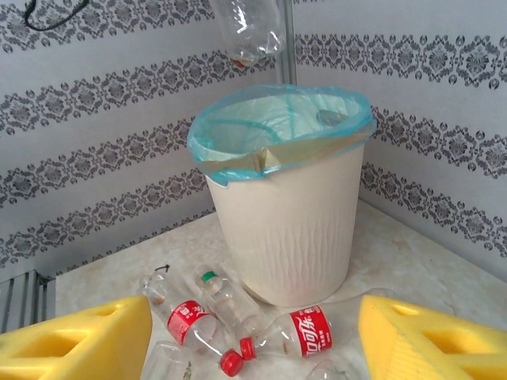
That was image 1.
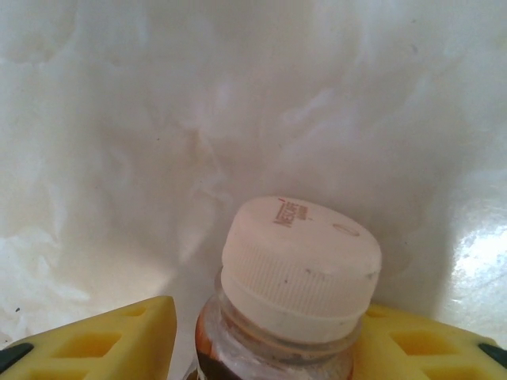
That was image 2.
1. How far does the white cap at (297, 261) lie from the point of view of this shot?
It's roughly 2.2 inches from the lens.
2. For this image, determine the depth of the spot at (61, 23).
About 3.3 inches from the camera.
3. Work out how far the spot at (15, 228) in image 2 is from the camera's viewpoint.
It's roughly 4.8 inches from the lens.
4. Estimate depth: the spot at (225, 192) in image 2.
Its depth is about 3.4 inches.
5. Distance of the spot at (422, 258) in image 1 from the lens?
Depth: 23.1 inches.
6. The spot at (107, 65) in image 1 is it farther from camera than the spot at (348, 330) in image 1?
Yes.
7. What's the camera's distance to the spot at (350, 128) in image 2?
About 2.8 inches from the camera.
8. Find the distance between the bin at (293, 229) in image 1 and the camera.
It's roughly 16.4 inches from the lens.
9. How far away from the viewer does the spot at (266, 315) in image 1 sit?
I'd estimate 20.8 inches.
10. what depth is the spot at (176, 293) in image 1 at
Around 22.2 inches.
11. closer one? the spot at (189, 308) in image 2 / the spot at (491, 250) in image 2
That would be the spot at (491, 250) in image 2.
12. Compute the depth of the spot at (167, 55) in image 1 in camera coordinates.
The camera is 26.4 inches from the spot at (167, 55) in image 1.
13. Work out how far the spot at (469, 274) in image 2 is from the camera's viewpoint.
Looks like 2.9 inches.
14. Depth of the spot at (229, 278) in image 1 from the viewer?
It's about 21.9 inches away.
